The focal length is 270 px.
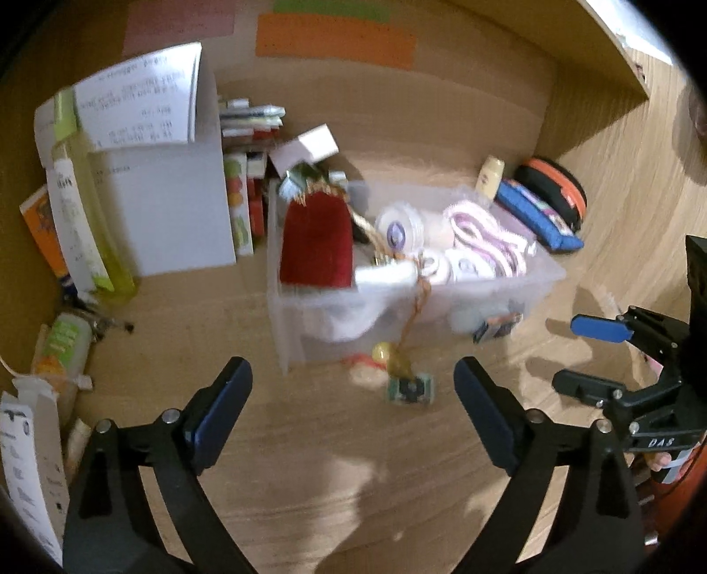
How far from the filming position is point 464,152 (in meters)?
0.399

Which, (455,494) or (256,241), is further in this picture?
(256,241)

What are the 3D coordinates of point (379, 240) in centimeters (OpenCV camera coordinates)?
(1.6, -2.9, 17.0)

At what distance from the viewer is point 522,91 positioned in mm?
324

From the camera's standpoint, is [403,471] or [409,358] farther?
[409,358]

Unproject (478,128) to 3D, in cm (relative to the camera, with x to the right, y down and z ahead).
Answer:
(21.2, -26.8, 37.1)

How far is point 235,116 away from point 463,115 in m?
0.340

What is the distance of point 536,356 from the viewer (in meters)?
0.219

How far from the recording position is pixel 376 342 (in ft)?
0.639

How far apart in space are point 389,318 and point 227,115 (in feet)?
0.783

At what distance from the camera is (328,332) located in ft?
0.545

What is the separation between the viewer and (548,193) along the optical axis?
356 millimetres

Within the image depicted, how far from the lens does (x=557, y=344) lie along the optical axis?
233 millimetres

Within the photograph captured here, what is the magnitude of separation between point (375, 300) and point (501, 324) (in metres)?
0.135

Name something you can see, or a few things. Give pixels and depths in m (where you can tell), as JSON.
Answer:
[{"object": "yellow bottle", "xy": [89, 230]}, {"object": "small charm", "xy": [408, 389], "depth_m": 0.177}, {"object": "red velvet pouch", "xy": [316, 245], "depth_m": 0.179}, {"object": "clear plastic bin", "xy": [309, 326]}]

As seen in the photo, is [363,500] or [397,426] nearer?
[363,500]

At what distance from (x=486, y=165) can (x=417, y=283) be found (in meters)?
0.363

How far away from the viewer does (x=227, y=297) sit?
0.232 metres
